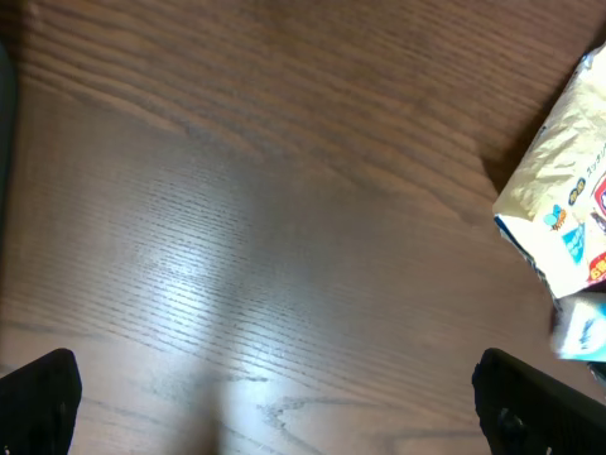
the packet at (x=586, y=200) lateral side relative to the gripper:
Right.
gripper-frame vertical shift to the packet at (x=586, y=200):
2.9 cm down.
